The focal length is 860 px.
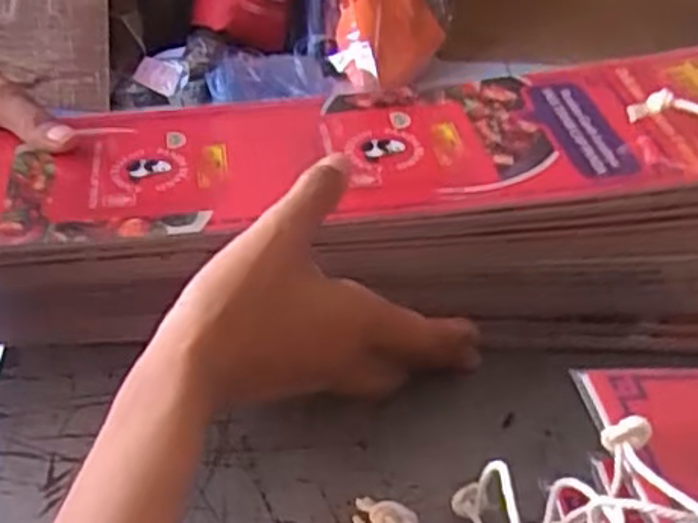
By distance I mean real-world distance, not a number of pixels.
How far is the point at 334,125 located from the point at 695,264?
0.175 m

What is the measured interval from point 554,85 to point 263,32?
193.5 cm

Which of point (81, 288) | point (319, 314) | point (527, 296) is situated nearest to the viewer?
point (319, 314)

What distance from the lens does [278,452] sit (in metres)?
0.366

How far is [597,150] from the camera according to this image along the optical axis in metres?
0.411

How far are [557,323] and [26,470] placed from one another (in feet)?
0.832

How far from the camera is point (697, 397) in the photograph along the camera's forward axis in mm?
310

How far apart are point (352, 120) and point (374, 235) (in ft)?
0.256

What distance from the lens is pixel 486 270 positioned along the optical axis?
0.398 metres

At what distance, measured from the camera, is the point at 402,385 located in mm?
396

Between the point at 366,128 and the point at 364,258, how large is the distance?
7.6cm

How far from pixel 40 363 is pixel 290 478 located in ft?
0.427

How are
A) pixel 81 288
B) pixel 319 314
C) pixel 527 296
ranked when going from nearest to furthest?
pixel 319 314
pixel 81 288
pixel 527 296

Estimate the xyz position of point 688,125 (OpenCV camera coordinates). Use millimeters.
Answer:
(146, -59, 407)

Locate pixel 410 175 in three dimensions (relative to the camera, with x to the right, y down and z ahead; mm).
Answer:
(26, -38, 393)

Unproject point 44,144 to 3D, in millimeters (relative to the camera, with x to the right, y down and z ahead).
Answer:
(-143, -55, 395)

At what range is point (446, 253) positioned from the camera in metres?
0.388

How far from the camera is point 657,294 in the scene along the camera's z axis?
0.426 metres

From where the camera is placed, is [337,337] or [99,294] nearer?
[337,337]

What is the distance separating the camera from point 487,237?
387mm

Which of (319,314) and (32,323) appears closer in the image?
(319,314)

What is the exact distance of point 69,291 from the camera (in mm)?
369
